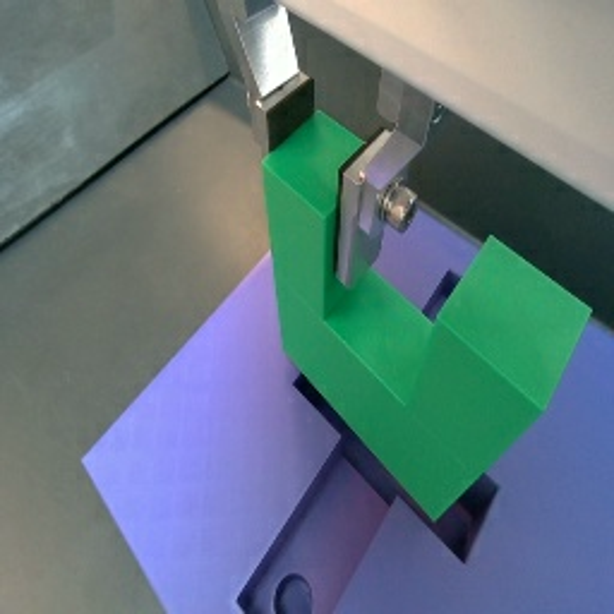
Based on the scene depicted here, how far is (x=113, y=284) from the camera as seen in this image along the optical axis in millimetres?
324

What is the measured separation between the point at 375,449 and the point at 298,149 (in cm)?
11.6

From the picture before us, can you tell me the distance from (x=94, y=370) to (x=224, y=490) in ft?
0.524

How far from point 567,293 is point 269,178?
0.098 meters

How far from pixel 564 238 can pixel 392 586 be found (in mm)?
228

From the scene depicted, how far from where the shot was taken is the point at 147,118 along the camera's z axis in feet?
1.353

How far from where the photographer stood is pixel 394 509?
0.581 ft

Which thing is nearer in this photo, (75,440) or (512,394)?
(512,394)

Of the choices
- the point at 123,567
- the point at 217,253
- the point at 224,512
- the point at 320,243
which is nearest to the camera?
the point at 320,243

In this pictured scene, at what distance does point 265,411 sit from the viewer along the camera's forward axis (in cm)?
20.4

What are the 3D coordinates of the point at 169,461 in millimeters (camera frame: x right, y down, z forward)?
(-68, 61, 194)

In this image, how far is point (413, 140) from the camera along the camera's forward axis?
113mm

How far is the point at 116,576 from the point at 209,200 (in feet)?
0.804

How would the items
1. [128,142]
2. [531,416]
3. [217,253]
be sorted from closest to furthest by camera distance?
[531,416]
[217,253]
[128,142]

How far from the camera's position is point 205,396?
8.24 inches

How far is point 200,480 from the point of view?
0.620 feet

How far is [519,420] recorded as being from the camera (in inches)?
4.00

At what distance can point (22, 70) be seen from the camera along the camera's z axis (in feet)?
1.182

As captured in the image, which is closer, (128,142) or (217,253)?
(217,253)

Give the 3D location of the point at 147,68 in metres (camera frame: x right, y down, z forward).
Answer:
(-0.170, -0.200, 0.414)

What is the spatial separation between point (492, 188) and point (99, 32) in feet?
1.332

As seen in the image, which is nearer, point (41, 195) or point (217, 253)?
point (217, 253)

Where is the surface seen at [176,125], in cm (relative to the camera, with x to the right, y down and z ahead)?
(-14.1, -15.4, 42.4)
